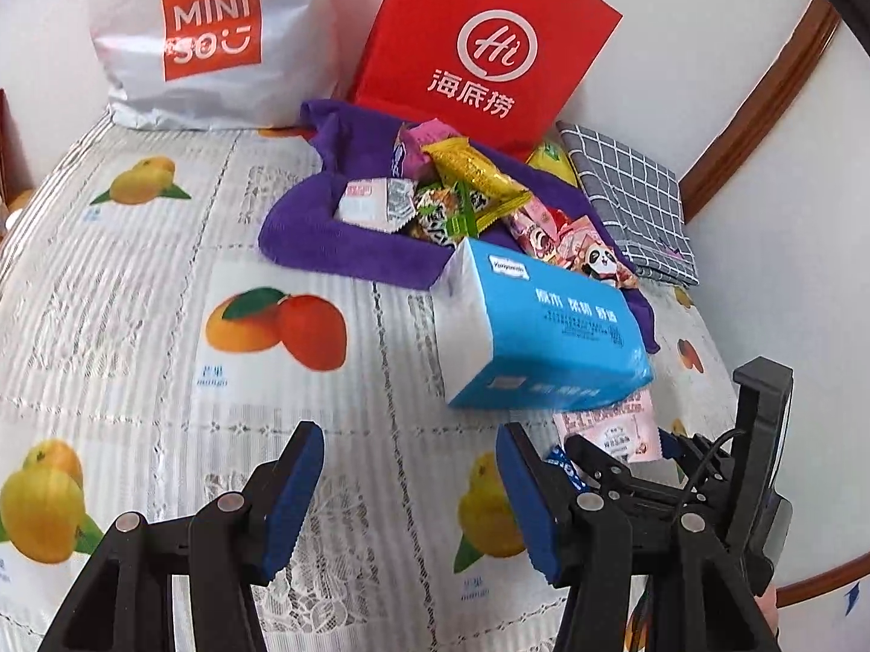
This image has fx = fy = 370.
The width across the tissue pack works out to 9.7 centimetres.
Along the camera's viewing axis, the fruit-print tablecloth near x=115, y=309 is 16.5 centimetres out.
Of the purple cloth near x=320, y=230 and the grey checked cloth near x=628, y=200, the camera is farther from the grey checked cloth.
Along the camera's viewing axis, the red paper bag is 27.1 centimetres out.
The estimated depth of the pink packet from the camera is 23.6 centimetres.
